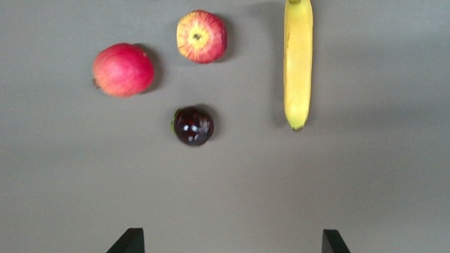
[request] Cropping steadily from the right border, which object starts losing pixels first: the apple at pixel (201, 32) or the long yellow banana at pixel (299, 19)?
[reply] the long yellow banana
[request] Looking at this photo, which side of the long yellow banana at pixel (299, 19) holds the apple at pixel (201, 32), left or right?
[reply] left
